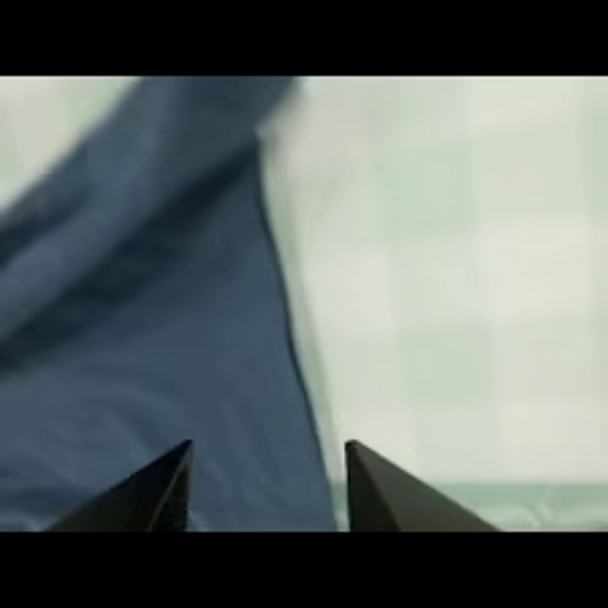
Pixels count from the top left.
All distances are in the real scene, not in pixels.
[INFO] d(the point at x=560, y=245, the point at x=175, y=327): 0.192 metres
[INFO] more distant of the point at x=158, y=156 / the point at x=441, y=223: the point at x=158, y=156
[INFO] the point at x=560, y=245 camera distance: 0.249 metres
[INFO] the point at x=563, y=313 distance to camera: 0.256 metres
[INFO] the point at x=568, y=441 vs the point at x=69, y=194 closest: the point at x=568, y=441
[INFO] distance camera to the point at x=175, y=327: 0.339 metres
